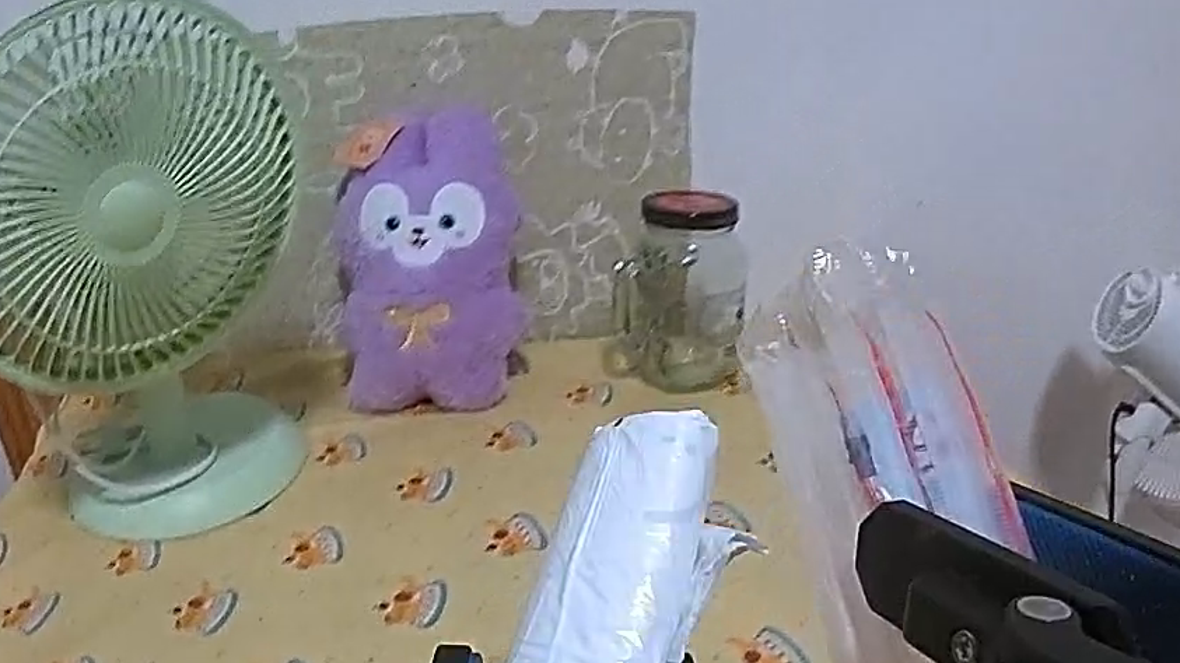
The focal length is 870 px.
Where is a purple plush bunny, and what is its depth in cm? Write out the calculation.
Position in the image: (423, 225)
Endpoints: (341, 266), (510, 255)
Size in pixels = √((510 − 341)² + (266 − 255)²) = 169 px
Physical size ≈ 12.5 cm
Distance from the camera = focal length × physical size / size in pixels = 870 × 12.5 / 169 = 64.3 cm
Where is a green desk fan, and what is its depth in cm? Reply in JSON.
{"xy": [105, 181], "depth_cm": 35.8}
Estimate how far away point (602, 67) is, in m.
0.639
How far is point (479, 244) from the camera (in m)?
0.602
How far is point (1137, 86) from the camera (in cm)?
68.9
